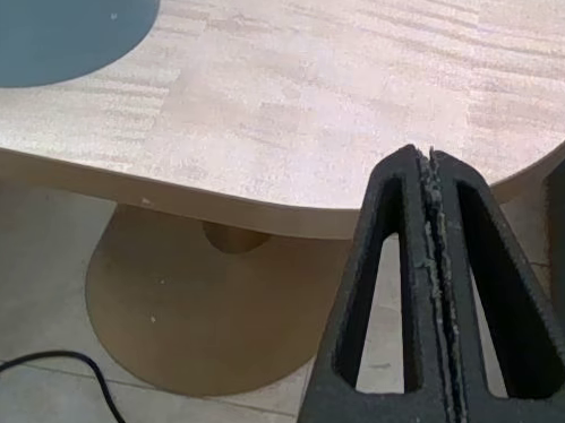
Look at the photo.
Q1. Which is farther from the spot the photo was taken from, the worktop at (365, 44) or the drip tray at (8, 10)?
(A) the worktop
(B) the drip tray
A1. (A) the worktop

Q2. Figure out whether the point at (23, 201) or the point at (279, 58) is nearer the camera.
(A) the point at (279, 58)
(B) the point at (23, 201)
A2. (A) the point at (279, 58)

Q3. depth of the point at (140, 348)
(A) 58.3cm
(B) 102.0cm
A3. (B) 102.0cm

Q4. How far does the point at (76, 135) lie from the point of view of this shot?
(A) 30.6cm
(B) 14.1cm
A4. (A) 30.6cm

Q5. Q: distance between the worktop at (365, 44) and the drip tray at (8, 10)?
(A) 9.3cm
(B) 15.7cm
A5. (B) 15.7cm

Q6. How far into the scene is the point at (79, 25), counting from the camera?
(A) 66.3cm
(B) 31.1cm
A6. (B) 31.1cm

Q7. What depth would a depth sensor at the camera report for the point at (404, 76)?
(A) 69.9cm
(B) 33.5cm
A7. (B) 33.5cm

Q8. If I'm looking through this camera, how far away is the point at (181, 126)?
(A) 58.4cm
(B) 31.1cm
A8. (B) 31.1cm

